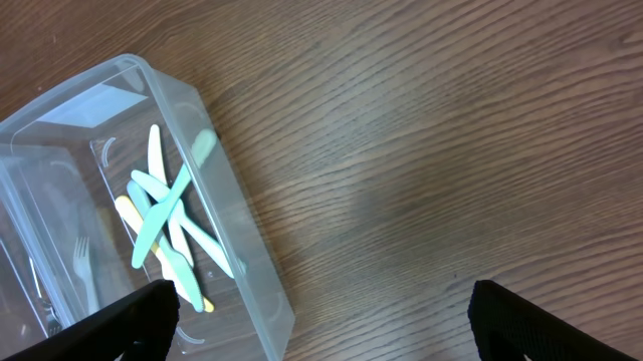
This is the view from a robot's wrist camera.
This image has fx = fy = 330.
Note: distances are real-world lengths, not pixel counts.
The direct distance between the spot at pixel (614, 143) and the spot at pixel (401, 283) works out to 237 mm.
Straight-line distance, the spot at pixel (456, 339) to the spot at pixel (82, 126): 466 mm.
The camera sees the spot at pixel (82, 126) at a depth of 357 mm.
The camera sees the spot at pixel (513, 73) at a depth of 304 mm.
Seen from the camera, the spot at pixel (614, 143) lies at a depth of 295 mm.
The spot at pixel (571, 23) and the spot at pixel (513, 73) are 62 mm apart.
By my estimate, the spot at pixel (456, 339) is 342 mm from the camera.
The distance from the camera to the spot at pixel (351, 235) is 350 mm.
